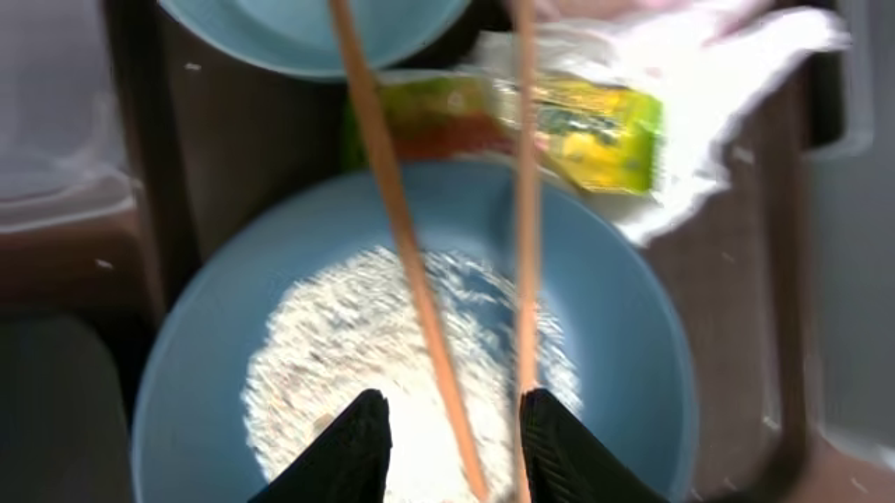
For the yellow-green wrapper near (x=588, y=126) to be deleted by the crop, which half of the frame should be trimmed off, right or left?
right
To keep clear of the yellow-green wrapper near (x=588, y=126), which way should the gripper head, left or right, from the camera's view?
left
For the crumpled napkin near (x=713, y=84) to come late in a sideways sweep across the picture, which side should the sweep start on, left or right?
left
